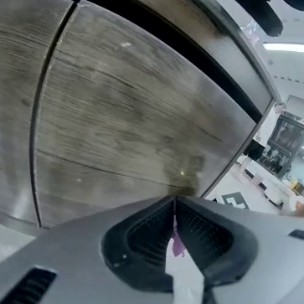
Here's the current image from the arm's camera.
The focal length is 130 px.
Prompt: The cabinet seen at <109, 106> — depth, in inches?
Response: 5.8 inches

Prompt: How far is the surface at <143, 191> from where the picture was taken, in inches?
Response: 9.7 inches

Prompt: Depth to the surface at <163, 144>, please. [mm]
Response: 195 millimeters

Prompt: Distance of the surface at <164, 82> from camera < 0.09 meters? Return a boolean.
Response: false

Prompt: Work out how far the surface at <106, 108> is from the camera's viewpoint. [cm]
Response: 14.8 centimeters

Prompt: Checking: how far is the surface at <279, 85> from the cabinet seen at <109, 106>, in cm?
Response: 455.0 centimeters

